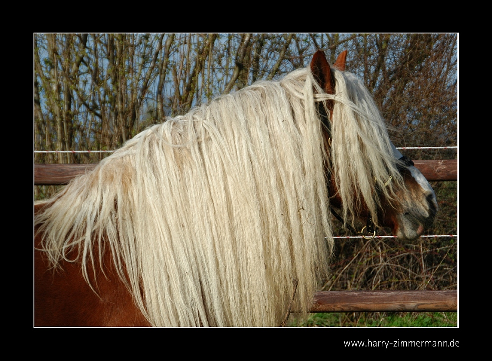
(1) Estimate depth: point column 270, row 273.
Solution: It's 151 cm away.
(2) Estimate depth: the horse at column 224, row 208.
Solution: It's 147 cm away.
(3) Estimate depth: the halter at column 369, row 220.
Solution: It's 169 cm away.
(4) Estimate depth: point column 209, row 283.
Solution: It's 147 cm away.
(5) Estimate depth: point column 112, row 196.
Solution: It's 148 cm away.
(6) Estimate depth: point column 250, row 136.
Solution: It's 153 cm away.
